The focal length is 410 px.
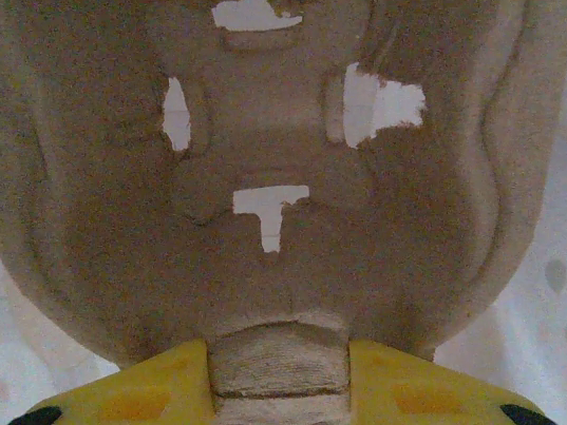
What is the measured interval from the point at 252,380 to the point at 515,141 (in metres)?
0.069

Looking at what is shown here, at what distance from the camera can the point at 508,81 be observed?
7.6 centimetres

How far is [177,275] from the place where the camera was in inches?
3.90

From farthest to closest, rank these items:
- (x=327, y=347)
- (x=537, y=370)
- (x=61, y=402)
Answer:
(x=537, y=370)
(x=327, y=347)
(x=61, y=402)

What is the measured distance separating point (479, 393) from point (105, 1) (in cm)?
10.2

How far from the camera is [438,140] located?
0.287 feet

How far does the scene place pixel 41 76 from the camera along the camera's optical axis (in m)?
0.078

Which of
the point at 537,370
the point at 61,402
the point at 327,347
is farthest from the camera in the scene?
the point at 537,370

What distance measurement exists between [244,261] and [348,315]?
29 mm

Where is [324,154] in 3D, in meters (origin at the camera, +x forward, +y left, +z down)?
(0.117, -0.012, -0.016)

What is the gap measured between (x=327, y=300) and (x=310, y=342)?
0.012 meters

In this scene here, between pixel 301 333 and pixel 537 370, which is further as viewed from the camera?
pixel 537 370

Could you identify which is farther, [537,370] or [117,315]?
[537,370]

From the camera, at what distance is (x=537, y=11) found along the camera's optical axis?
0.233ft

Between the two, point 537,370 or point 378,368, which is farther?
point 537,370

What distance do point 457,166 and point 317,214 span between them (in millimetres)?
40

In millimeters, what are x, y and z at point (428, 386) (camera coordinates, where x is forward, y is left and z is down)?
(72, -25, 30)

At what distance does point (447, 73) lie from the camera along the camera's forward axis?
8.4 cm

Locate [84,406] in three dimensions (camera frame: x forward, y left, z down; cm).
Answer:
(6.4, 3.1, 3.1)

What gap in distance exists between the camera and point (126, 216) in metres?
0.097

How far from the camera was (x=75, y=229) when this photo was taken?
3.38 inches

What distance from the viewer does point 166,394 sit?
0.070 m

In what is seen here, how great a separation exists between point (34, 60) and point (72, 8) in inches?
0.52
